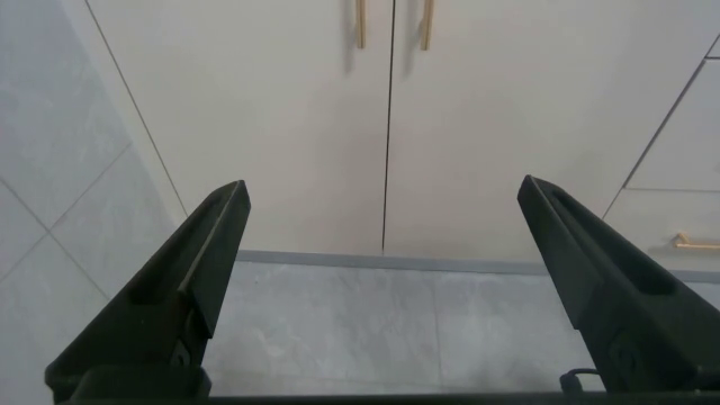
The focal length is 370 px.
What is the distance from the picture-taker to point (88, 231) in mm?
540

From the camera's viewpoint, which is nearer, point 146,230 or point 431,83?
point 431,83

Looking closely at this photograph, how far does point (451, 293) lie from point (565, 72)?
52.1 centimetres

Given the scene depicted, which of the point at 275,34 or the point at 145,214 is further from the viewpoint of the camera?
the point at 145,214

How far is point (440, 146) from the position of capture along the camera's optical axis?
583mm

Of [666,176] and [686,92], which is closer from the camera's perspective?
[686,92]

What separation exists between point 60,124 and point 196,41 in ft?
0.69

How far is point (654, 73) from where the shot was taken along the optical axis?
0.48m

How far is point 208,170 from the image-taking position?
63.9 centimetres

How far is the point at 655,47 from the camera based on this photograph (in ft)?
1.52

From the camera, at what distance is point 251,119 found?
565 mm

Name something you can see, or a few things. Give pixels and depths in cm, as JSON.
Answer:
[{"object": "cabinet doors", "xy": [281, 124], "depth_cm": 56.9}]

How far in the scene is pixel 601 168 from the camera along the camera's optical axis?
1.947 feet

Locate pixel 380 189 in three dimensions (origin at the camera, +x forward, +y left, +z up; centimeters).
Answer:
(65.2, -4.4, 2.7)

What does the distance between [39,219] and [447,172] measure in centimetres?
58.4

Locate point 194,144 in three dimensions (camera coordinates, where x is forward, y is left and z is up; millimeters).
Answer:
(602, 266, 99)

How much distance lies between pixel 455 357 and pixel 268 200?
48.3 centimetres

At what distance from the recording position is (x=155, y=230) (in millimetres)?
684
